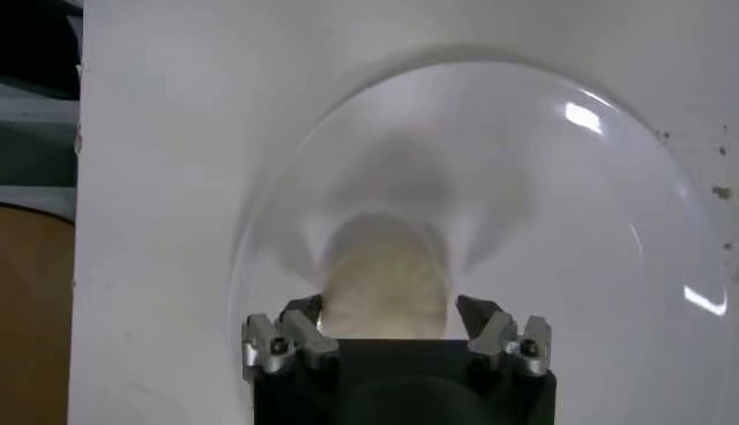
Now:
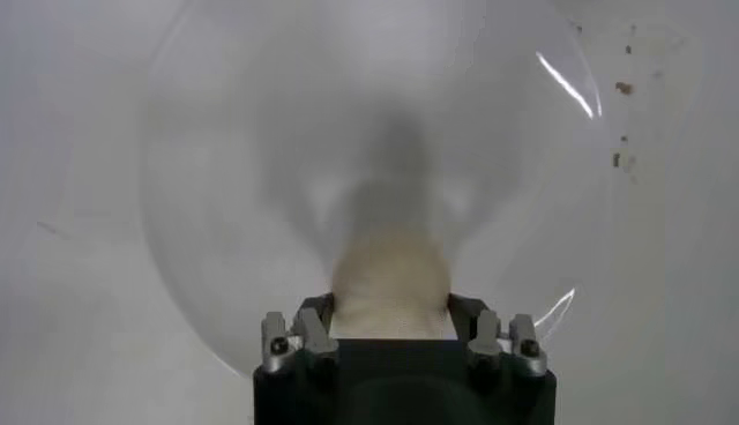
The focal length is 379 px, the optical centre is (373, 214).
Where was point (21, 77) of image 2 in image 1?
[119, 242]
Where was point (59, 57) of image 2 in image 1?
[153, 219]
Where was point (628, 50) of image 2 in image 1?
[722, 152]
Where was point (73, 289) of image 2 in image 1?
out of view
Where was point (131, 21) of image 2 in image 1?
[217, 177]
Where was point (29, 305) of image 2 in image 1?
out of view
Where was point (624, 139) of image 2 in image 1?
[729, 246]
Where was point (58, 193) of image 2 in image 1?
[152, 352]
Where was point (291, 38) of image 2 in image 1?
[376, 184]
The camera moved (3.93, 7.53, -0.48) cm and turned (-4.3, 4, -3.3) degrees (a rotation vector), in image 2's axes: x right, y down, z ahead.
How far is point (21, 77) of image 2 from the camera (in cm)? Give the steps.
In image 1: (119, 242)
Lens distortion: small
With the camera's turn undone = (119, 242) rotated by (4.3, -4, 3.3) degrees = (79, 198)
Shift in y = 198 - 77 = 121 px
Pixels from centre = 198 - 214 = -16 px
Depth = (focal length * move down - pixels from centre * move ahead) / shift = (379 * 7.53 - (-16) * (-0.48)) / 121 = (2853.87 - 7.68) / 121 = 2846.19 / 121 = 23.5 cm
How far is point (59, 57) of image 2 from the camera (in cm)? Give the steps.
In image 1: (153, 219)
Lens distortion: small
With the camera's turn undone = (153, 219) rotated by (4.3, -4, 3.3) degrees = (116, 176)
Shift in y = 176 - 57 = 119 px
Pixels from centre = 176 - 214 = -38 px
Depth = (focal length * move down - pixels from centre * move ahead) / shift = (379 * 7.53 - (-38) * (-0.48)) / 119 = (2853.87 - 18.24) / 119 = 2835.63 / 119 = 23.8 cm
